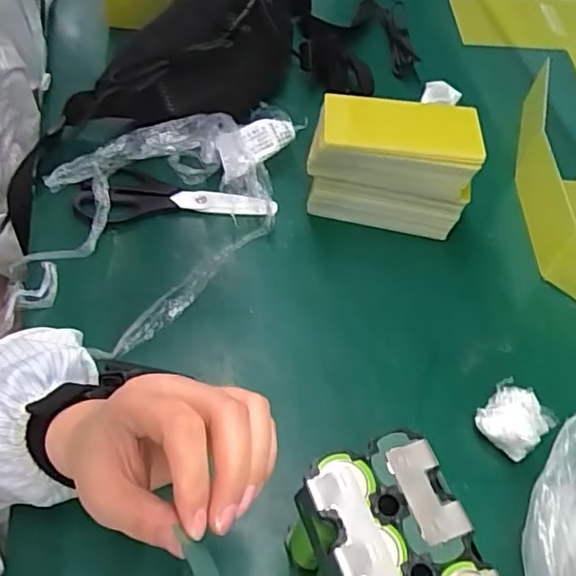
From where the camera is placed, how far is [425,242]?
0.592m

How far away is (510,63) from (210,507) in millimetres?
760

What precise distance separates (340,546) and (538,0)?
34.78 inches

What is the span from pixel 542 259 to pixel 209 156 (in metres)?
0.336

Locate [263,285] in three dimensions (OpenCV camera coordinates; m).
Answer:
(-0.023, -0.002, 0.541)

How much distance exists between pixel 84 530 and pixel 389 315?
11.89 inches

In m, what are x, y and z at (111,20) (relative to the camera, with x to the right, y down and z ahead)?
(-0.215, -0.326, 0.720)

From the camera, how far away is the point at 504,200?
63.5 centimetres

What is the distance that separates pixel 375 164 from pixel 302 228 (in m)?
0.104

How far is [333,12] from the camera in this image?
0.856 m

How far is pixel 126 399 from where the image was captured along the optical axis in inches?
10.60

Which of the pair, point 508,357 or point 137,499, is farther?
point 508,357

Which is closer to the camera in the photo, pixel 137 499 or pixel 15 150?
pixel 137 499

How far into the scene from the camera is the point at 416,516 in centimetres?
29.6

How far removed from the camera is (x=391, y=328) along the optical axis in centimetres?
53.2

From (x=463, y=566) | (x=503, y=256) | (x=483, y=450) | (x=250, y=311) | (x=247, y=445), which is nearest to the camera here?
(x=247, y=445)

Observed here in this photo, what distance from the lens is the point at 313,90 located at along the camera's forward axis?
69.8cm

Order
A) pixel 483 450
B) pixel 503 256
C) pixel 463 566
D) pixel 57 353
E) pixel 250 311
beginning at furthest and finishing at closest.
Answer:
pixel 503 256 → pixel 250 311 → pixel 483 450 → pixel 57 353 → pixel 463 566

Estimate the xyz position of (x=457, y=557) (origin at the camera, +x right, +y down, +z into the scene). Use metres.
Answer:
(0.082, 0.130, 0.286)

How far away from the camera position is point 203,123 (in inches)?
23.87

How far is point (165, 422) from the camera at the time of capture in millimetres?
253

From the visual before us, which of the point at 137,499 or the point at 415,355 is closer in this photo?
the point at 137,499

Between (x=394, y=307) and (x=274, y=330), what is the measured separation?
114mm
